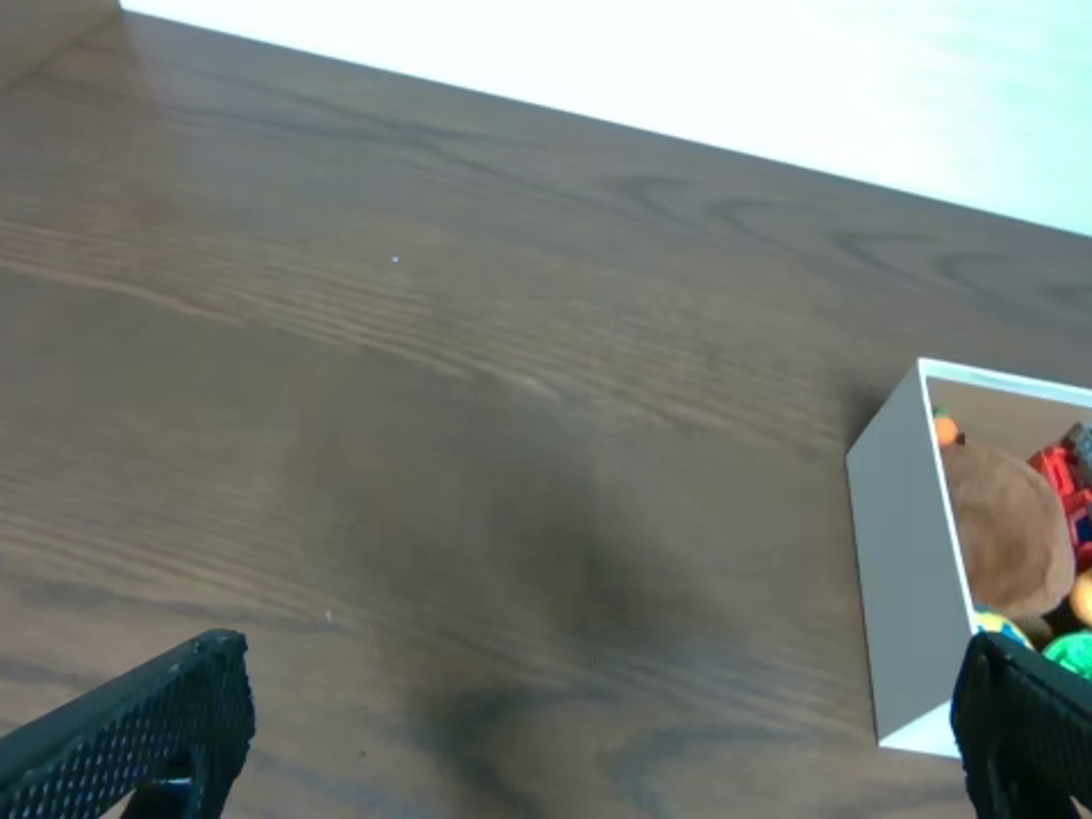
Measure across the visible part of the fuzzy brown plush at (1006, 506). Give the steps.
Physical span ≈ 9.0 cm
Opposite edges: (993, 446), (1030, 615)
Apparent span = sqrt((1030 - 993)^2 + (615 - 446)^2) = 173 px
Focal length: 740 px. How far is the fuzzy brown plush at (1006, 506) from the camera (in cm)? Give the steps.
Depth = focal length * physical span / apparent span = 740 * 9.0 / 173 = 38.5 cm
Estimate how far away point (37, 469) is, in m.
0.41
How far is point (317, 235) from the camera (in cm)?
55.5
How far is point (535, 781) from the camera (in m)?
0.35
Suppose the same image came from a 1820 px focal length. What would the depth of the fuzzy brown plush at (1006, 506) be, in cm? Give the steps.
Depth = focal length * physical span / apparent span = 1820 * 9.0 / 173 = 94.7 cm
